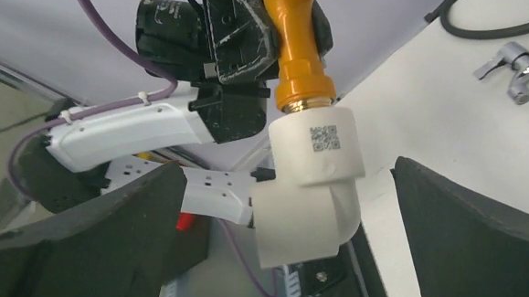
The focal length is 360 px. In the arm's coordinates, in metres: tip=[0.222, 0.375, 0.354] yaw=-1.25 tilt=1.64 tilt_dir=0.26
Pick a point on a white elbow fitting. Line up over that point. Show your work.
White elbow fitting: pixel (307, 215)
Spot straight below the gripper: (290, 166)
Error right in the picture ≈ 0.007 m
Error up in the picture ≈ -0.024 m
Picture right, in the arm's axes = (cos(yaw), sin(yaw)) = (cos(-1.25), sin(-1.25)) = (0.315, -0.949)
Picture up, in the arm's axes = (-sin(yaw), cos(yaw)) = (0.949, 0.315)
Move = error right × picture right + error up × picture up = 0.007 × (0.315, -0.949) + (-0.024) × (0.949, 0.315) = (-0.021, -0.014) m
Goal = tip + move = (0.222, 0.375) + (-0.021, -0.014) = (0.201, 0.361) m
Length of the move = √((-0.021)² + (-0.014)²) = 0.025 m
Already lined up (within 0.02 m)? 0.025 ≥ 0.02, so no
